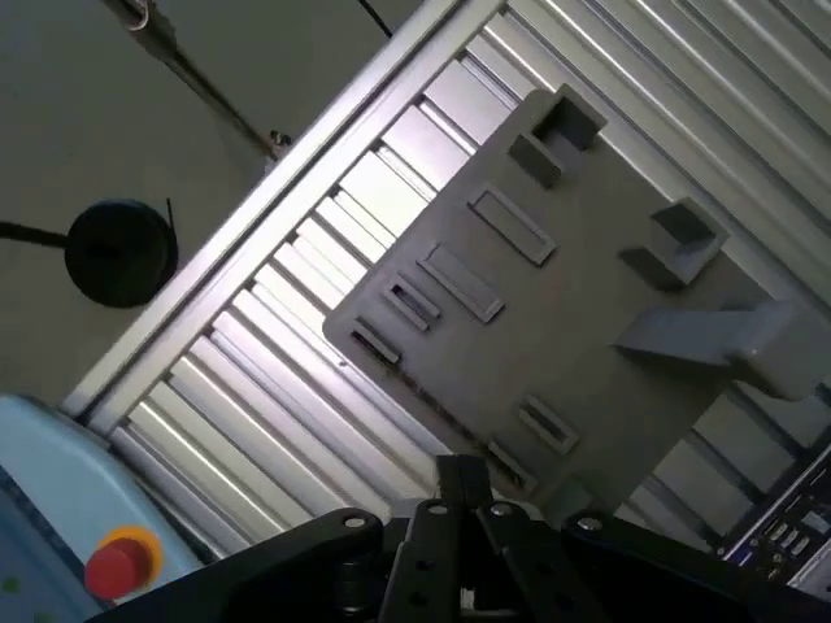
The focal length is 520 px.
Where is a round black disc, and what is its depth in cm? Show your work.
Pixel: (121, 249)
Endpoints: (82, 291), (158, 214)
Size in pixels = sqrt((158 - 82)^2 + (291 - 214)^2) = 108 px
Real size: about 23.2 cm
Depth = focal length * real size / size in pixels = 520 * 23.2 / 108 = 111.7 cm
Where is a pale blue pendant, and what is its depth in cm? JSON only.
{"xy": [40, 467], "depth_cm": 29.1}
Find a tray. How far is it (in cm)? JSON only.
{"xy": [583, 299], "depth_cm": 31.9}
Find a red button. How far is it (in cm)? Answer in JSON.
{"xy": [121, 563], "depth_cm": 27.4}
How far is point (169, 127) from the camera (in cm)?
114.0
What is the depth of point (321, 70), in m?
1.141
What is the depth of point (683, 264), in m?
0.296
